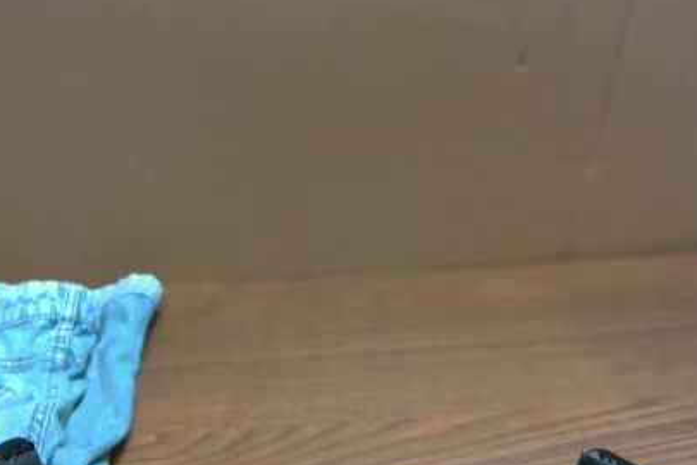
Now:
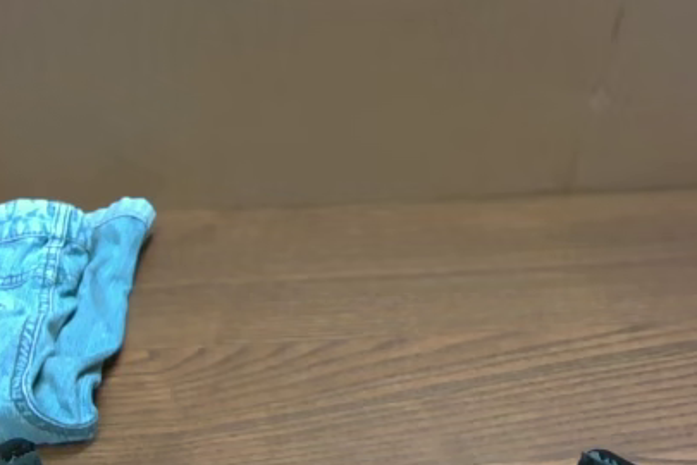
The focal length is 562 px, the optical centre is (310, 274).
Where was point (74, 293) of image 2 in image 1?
[83, 376]
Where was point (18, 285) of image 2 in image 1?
[27, 367]
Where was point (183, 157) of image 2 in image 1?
[190, 232]
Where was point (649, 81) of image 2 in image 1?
[642, 152]
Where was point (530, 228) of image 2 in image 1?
[533, 297]
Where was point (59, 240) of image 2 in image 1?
[68, 321]
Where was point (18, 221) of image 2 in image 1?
[28, 303]
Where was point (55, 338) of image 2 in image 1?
[64, 425]
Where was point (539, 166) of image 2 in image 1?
[539, 233]
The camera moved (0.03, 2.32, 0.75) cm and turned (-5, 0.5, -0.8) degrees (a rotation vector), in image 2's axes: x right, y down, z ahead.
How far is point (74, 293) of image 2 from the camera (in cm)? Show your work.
In image 1: (83, 376)
Lens distortion: small
Corrected for the turn = (83, 376) rotated by (5, -0.5, 0.8) degrees = (79, 323)
Shift in y = 323 - 293 = 30 px
Pixels from centre = 323 - 274 = 49 px
Depth = (focal length × move down - pixels from centre × move ahead) / shift = (562 × 2.32 - 49 × 0.75) / 30 = (1303.84 - 36.75) / 30 = 1267.09 / 30 = 42.2 cm
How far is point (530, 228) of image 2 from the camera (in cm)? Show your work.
In image 1: (533, 297)
Lens distortion: small
Corrected for the turn = (533, 297) rotated by (5, -0.5, 0.8) degrees = (527, 251)
Shift in y = 251 - 228 = 23 px
Pixels from centre = 251 - 274 = -23 px
Depth = (focal length × move down - pixels from centre × move ahead) / shift = (562 × 2.32 - (-23) × 0.75) / 23 = (1303.84 - (-17.25)) / 23 = 1321.09 / 23 = 57.4 cm
